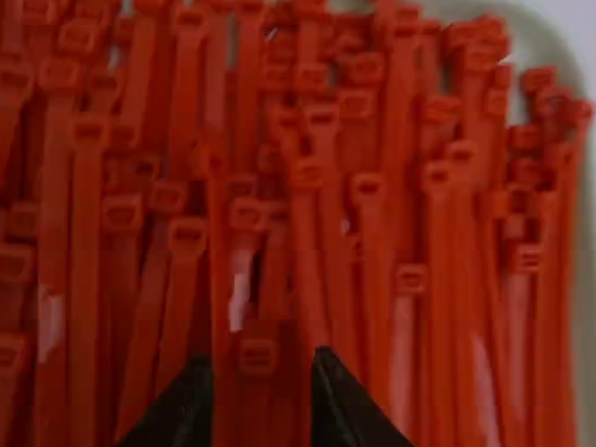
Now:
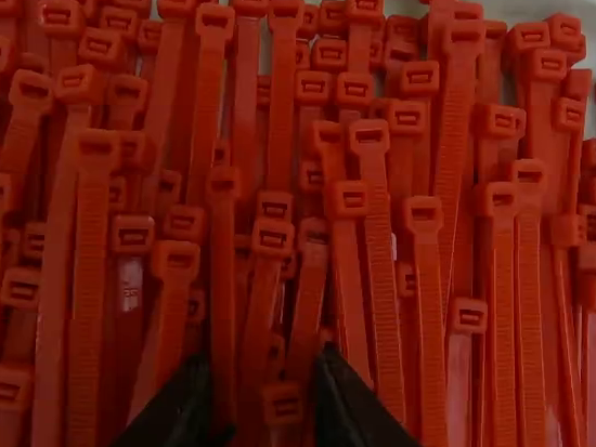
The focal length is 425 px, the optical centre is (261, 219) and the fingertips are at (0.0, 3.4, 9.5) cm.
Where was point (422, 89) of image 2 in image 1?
[368, 79]
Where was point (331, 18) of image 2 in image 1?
[285, 13]
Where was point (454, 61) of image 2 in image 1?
[396, 54]
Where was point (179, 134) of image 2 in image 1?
[155, 121]
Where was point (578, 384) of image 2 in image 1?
[503, 341]
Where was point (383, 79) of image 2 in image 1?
[335, 69]
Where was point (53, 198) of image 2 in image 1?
[43, 180]
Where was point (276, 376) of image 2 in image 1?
[249, 332]
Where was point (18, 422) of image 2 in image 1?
[15, 385]
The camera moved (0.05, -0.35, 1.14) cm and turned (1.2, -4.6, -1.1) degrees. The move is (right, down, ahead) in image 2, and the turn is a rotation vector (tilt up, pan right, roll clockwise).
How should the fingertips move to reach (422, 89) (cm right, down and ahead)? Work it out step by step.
Same point in image 1: (368, 79)
Lens distortion: small
Without the rotation = (368, 79) rotated by (-1.2, 4.6, 1.1) degrees = (407, 88)
Disparity in x = 407 − 422 = -15 px
Pixels from centre = 407 − 261 = 146 px
Depth = (focal length × move right − pixels from centre × move ahead) ÷ disparity = (425 × 0.05 − 146 × 1.14) ÷ (-15) = (21.25 − 166.44) ÷ (-15) = -145.19 ÷ (-15) = 9.7 cm
Right of the camera = (x − centre x) × depth ÷ focal length = (422 − 261) × 9.7 ÷ 425 = 3.7 cm
Down from the camera = (y − centre y) × depth ÷ focal length = (89 − 219) × 9.7 ÷ 425 = -3.0 cm
From the fingertips = (right, down, depth) − fingertips = (3.7, -3.0, 9.7) − (0.0, 3.4, 9.5) = (3.7, -6.4, 0.2) cm
Is that point where the fingertips would close? no
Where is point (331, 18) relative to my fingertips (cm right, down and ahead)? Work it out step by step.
Same point in image 1: (285, 13)
Lens distortion: small
Without the rotation = (285, 13) rotated by (-1.2, 4.6, 1.1) degrees = (323, 23)
Disparity in x = 323 − 331 = -8 px, too small to triangulate
Depth by eye ≈ 11.2 cm
Right of the camera = (x − centre x) × depth ÷ focal length = (331 − 261) × 11.2 ÷ 425 = 1.8 cm
Down from the camera = (y − centre y) × depth ÷ focal length = (18 − 219) × 11.2 ÷ 425 = -5.3 cm
From the fingertips = (right, down, depth) − fingertips = (1.8, -5.3, 11.2) − (0.0, 3.4, 9.5) = (1.8, -8.7, 1.7) cm
Is that point where the fingertips would close? no
